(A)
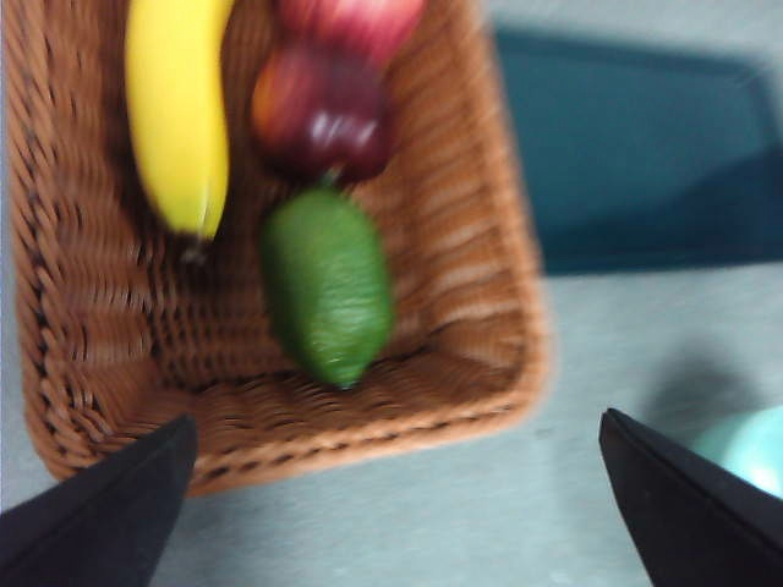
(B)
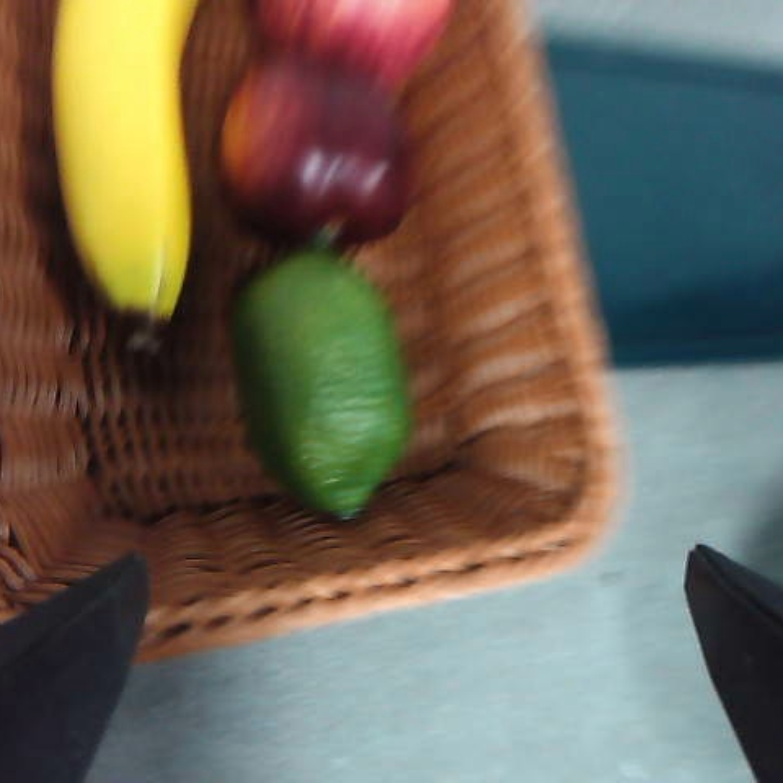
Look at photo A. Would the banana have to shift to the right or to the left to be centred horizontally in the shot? right
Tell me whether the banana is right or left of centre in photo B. left
